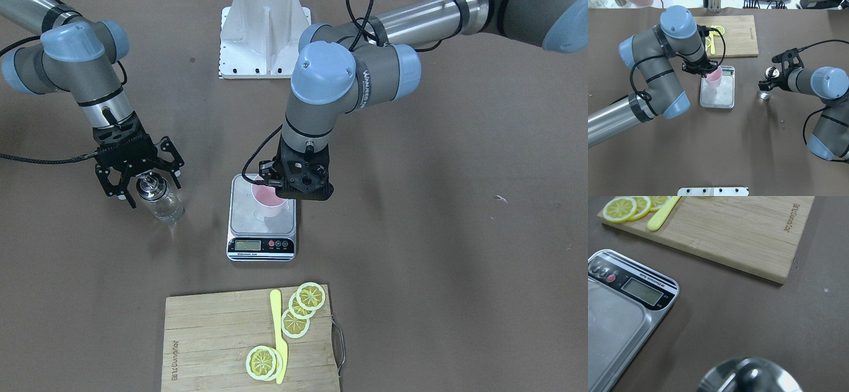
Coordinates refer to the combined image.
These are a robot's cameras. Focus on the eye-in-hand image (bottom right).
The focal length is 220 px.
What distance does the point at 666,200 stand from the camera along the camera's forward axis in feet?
1.239

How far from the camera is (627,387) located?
253 mm

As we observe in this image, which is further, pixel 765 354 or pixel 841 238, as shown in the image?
pixel 841 238

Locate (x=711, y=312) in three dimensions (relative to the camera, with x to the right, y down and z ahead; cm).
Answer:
(-0.9, 2.4, 29.5)

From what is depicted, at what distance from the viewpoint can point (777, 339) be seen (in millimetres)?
273

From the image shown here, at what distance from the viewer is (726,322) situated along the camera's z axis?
11.28 inches

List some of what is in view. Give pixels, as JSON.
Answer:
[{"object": "bottle", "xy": [749, 384]}]

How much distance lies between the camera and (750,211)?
0.363m

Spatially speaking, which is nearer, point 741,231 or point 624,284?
point 624,284

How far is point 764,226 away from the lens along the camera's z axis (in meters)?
0.345

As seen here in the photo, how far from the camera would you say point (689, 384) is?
25.2 centimetres

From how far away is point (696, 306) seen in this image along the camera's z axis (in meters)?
0.299

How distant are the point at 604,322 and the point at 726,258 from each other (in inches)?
6.97

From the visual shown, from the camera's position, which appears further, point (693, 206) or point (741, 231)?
point (693, 206)

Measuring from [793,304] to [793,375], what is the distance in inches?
3.60

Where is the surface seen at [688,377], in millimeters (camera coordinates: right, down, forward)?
(-35, 96, 255)

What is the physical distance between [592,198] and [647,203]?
0.451 feet

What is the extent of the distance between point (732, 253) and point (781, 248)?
0.072 m
